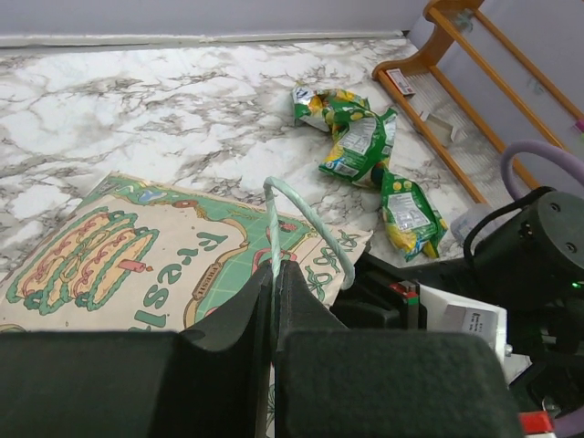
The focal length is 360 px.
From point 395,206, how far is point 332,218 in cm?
9.2

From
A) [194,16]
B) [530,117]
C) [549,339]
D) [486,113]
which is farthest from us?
[486,113]

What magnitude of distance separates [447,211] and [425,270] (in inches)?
15.87

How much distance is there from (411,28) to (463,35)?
0.953ft

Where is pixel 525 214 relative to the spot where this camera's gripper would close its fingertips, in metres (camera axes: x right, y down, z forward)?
(0.144, -0.024, 0.062)

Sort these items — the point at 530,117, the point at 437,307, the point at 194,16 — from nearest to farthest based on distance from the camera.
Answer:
the point at 437,307 → the point at 530,117 → the point at 194,16

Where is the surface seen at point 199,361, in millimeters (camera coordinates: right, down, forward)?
(-11, 15, 40)

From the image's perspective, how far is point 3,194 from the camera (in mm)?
400

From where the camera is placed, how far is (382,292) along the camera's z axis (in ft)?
0.70

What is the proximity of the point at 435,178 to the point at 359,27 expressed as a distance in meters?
0.43

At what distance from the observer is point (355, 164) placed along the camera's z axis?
531 millimetres

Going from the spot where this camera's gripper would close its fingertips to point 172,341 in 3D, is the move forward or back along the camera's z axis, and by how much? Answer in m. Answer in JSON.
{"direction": "back", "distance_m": 0.116}

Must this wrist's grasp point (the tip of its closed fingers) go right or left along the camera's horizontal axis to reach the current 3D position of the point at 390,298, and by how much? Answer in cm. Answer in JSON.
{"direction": "right", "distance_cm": 6.2}

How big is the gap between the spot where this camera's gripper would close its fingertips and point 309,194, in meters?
0.40

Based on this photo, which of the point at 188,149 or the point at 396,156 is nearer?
the point at 188,149

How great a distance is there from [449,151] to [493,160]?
0.338 feet

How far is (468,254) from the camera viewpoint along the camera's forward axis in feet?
0.84

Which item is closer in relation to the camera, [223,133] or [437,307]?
[437,307]

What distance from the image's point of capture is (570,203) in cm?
21.2

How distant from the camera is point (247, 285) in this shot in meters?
0.11

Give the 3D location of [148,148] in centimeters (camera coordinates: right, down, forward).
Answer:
(-20.3, -10.4, 49.1)

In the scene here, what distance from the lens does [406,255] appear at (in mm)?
487

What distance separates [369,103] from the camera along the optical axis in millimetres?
634

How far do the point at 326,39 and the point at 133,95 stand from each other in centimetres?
44.6

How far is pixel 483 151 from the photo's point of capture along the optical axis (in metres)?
0.73

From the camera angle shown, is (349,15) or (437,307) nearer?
(437,307)

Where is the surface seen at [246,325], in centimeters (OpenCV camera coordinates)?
(-1.1, 2.3, 8.0)
